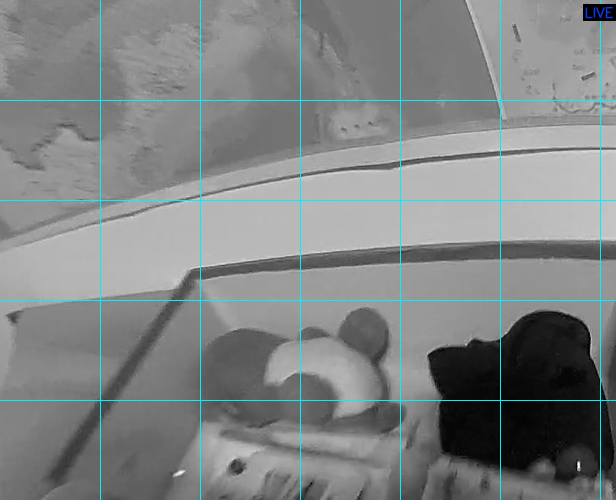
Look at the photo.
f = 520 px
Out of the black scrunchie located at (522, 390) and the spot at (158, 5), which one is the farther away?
The spot at (158, 5)
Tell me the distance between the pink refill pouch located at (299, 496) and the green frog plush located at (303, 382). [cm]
5.9 centimetres
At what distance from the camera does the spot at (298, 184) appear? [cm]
36.4 centimetres
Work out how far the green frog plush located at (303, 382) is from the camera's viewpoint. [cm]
26.5 centimetres
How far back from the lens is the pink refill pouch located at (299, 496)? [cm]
23.5 centimetres
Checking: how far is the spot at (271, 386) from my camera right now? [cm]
29.1 centimetres
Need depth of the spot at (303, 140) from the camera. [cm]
34.1 centimetres
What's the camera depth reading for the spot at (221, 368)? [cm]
31.9 centimetres
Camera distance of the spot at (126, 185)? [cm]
42.7 centimetres
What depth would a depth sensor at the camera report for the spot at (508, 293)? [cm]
26.9 centimetres
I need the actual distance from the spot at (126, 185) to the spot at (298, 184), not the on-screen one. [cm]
15.8 centimetres
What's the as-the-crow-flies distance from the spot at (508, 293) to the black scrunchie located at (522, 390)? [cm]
5.6 centimetres
